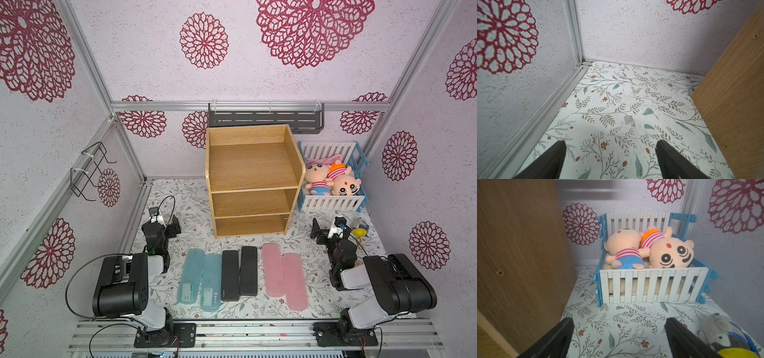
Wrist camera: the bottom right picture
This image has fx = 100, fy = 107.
Work out how far left or right the crib at pixel column 652, row 285 is from the claw. Measure in inches. Just the number. Count right as positive. Answer: +3.4
how far away is the crib at pixel column 652, row 285 from the camera in this shot
Measure in inches. Just the number. Answer: 10.4
